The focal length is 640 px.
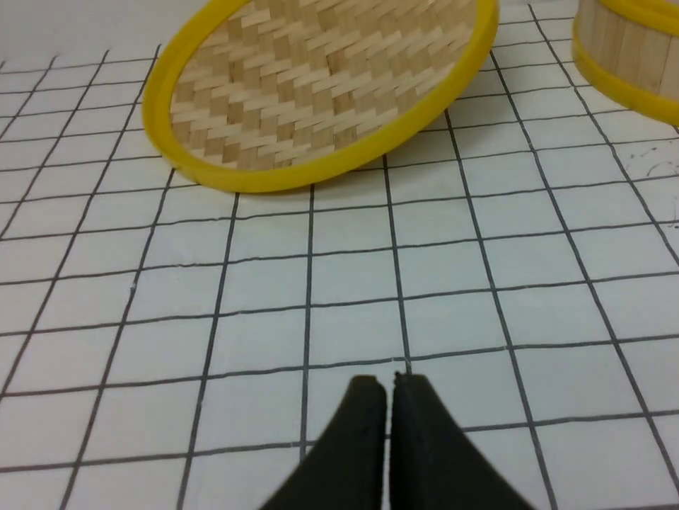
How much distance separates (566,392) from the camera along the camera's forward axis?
0.266 m

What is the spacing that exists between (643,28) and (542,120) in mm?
80

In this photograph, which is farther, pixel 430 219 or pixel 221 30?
pixel 221 30

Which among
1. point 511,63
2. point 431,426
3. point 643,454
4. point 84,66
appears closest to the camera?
point 431,426

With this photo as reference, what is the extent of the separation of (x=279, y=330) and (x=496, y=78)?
0.280m

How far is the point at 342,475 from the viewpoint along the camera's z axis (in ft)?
0.263

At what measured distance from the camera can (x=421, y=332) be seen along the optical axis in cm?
30.1

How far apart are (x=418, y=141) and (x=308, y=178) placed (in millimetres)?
94

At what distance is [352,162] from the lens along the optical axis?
368mm

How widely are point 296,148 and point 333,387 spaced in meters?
0.179

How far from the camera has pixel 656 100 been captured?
0.407m

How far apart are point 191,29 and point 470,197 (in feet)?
0.896

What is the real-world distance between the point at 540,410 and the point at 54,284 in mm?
262

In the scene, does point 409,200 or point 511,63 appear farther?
point 511,63

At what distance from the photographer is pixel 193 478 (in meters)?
0.258

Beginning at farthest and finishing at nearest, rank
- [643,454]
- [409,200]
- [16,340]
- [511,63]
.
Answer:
[511,63], [409,200], [16,340], [643,454]

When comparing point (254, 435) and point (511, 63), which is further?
point (511, 63)

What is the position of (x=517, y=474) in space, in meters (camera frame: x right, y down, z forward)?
(0.068, 0.084, 0.241)

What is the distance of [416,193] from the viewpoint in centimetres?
38.2

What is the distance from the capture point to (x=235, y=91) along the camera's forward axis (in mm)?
479

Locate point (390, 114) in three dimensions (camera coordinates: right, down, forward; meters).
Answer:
(0.031, -0.086, 0.389)

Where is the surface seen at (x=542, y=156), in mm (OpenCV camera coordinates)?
(127, -62, 396)

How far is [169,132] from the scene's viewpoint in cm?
44.6
